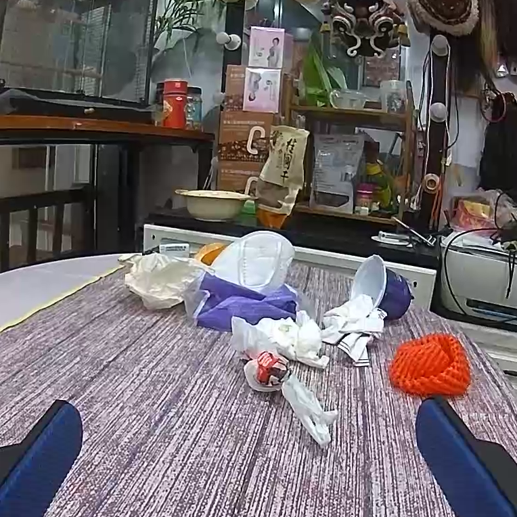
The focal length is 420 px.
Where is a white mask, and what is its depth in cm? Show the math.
Location: (255, 259)
Edges: (226, 247), (288, 270)
Apparent span = √((288 − 226)² + (270 − 247)²) = 66 px
True span ≈ 9.1 cm
Depth = focal length × true span / apparent span = 420 × 9.1 / 66 = 57.9 cm
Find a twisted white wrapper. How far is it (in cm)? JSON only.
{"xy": [309, 411], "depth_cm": 31.2}
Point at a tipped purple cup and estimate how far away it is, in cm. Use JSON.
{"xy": [384, 286], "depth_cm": 51.9}
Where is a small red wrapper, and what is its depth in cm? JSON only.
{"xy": [268, 369], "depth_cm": 35.7}
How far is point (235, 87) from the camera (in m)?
1.23
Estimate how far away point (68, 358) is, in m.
0.40
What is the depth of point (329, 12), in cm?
103.9
